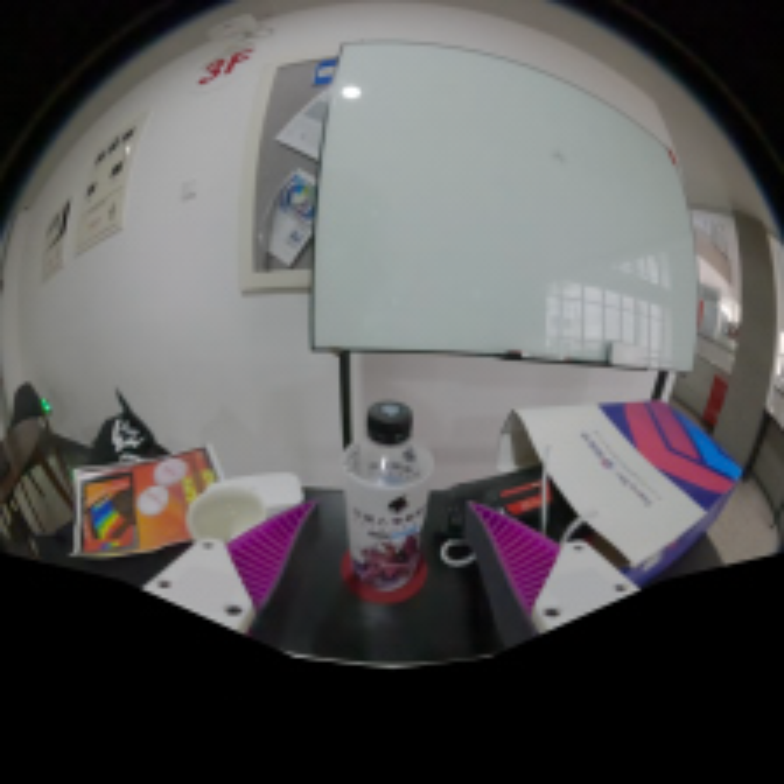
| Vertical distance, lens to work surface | 28.6 cm. |
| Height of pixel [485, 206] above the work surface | 42.7 cm. |
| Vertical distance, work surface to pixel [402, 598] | 0.0 cm. |
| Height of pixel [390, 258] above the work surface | 29.4 cm. |
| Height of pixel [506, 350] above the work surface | 12.9 cm. |
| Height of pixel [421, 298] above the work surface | 21.9 cm. |
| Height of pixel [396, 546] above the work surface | 8.7 cm. |
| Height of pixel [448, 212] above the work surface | 40.0 cm. |
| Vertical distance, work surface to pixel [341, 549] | 0.0 cm. |
